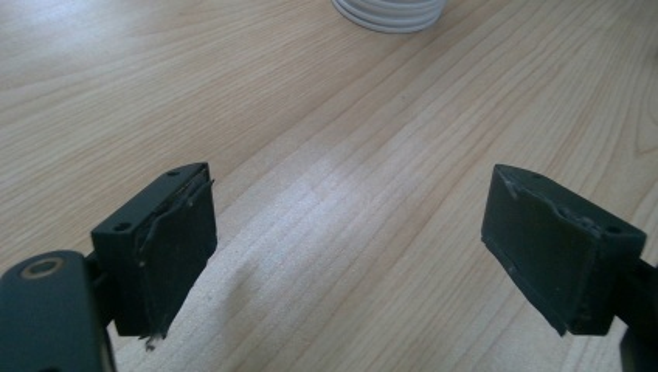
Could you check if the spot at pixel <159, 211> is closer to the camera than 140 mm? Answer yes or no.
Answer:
yes
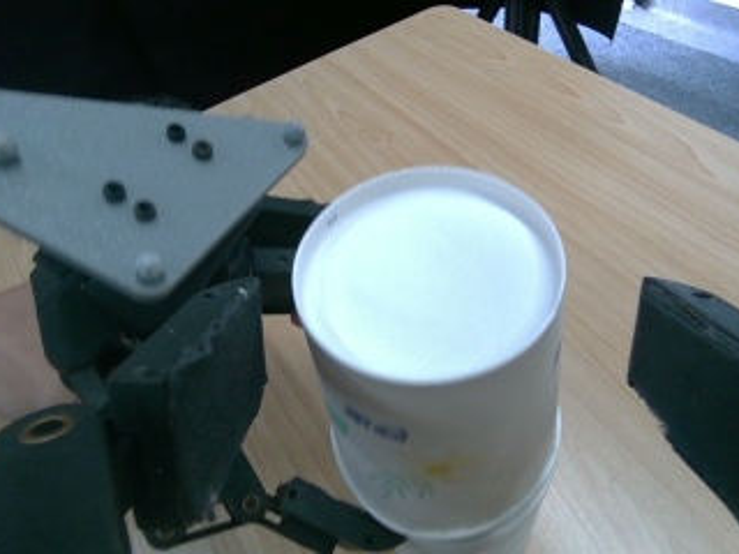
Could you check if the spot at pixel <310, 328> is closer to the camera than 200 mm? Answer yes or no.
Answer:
yes
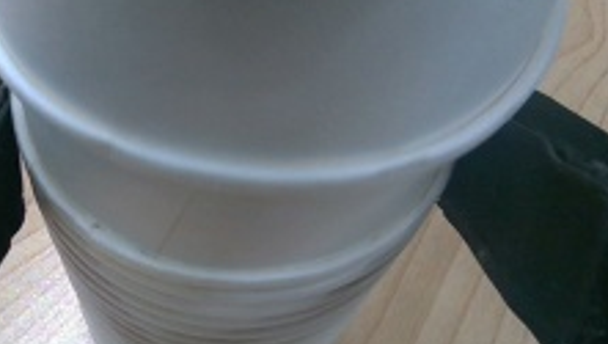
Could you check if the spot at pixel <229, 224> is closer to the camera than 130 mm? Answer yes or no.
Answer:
yes
